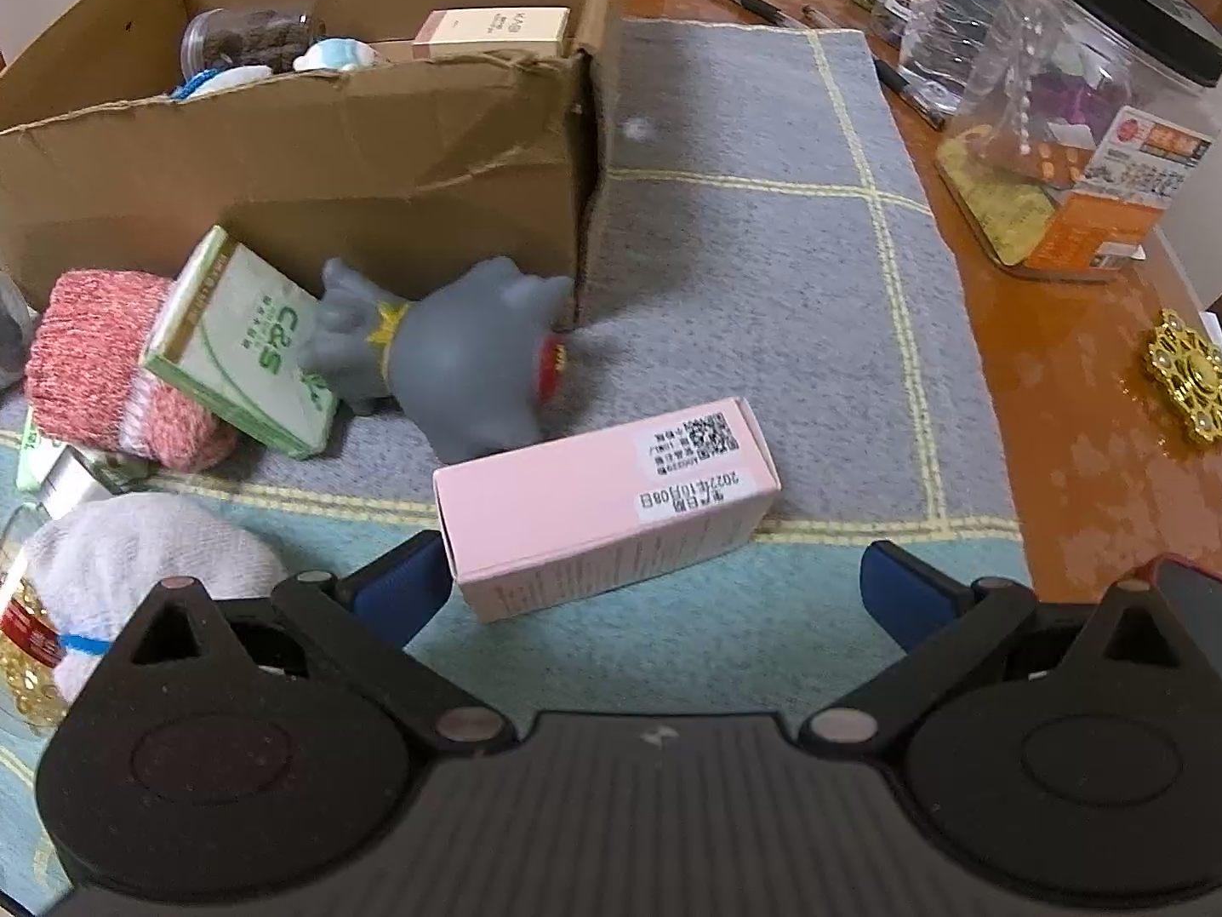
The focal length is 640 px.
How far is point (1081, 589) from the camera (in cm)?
18.0
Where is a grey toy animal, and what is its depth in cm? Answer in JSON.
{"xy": [460, 356], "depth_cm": 16.4}
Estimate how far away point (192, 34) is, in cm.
24.1
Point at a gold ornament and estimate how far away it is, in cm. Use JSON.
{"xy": [1196, 386], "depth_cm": 22.2}
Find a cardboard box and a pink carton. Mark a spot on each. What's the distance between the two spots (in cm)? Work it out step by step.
Cardboard box: at (299, 151), depth: about 13.5 cm
Pink carton: at (605, 505), depth: about 13.8 cm
Offset in the image plane: about 11.8 cm
Depth offset = 13.8 - 13.5 = 0.3 cm
Straight-line distance = sqrt(offset in the image plane^2 + depth offset^2) = sqrt(11.8^2 + 0.3^2) = 11.8 cm
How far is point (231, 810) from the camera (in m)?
0.04
